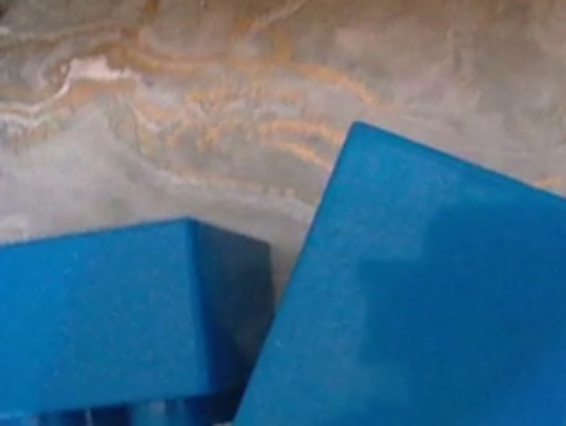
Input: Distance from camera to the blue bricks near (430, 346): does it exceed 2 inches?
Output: Yes.
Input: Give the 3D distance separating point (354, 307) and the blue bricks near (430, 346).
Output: Roughly 0.3 inches.
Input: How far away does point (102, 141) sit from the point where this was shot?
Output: Roughly 5.0 inches.
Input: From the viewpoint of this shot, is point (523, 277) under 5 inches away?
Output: Yes.
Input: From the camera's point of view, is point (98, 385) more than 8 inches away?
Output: No.
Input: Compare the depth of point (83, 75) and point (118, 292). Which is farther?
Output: Point (83, 75).
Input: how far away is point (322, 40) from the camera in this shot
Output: Roughly 4.7 inches.
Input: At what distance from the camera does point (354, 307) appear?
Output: Roughly 3.2 inches.
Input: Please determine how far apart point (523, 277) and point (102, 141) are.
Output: Roughly 2.8 inches.
